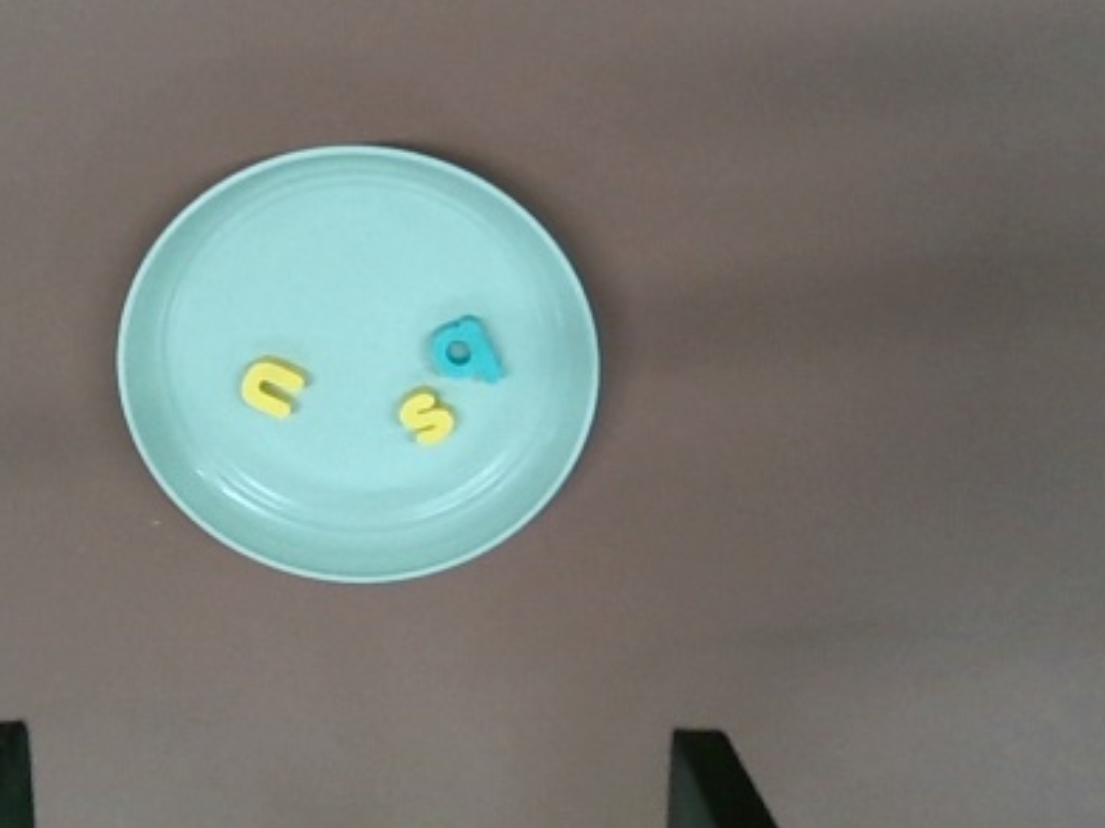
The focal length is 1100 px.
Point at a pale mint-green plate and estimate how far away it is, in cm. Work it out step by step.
Location: (322, 260)
Edges: (119, 364), (599, 364)
Apparent size = 599 - 119 = 480 px
Real size: about 19.7 cm
Distance = focal length * real size / apparent size = 1100 * 19.7 / 480 = 45.1 cm
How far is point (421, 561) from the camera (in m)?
0.492
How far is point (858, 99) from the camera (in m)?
0.430
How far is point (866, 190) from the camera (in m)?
0.445
